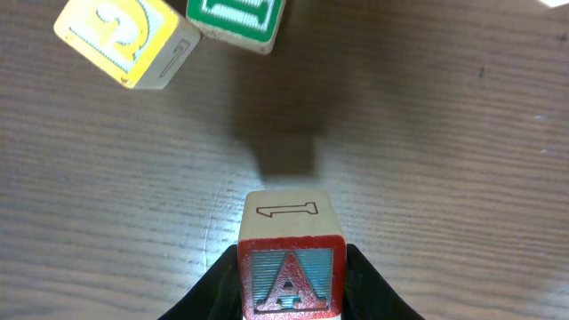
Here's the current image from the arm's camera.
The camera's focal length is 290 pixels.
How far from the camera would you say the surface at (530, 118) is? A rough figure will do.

Roughly 138 mm.

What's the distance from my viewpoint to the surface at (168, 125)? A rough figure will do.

Roughly 131 mm.

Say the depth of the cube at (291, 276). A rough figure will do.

Roughly 76 mm.

